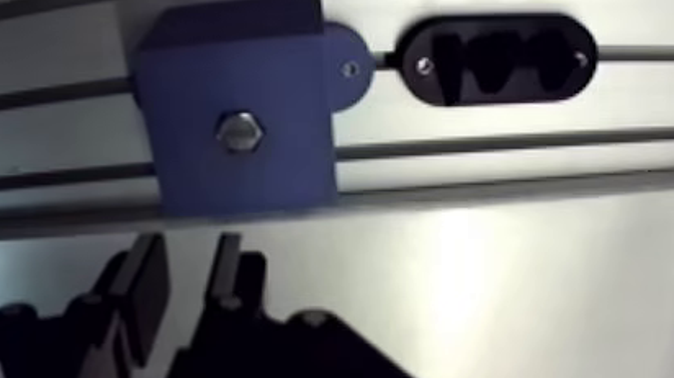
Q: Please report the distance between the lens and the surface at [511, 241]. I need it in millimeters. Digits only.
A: 352
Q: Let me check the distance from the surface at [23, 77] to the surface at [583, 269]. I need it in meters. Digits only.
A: 0.342
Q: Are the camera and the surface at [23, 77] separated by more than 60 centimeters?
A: No.
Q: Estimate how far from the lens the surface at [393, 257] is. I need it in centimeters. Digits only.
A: 35.3
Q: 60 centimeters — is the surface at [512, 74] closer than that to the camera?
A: Yes.
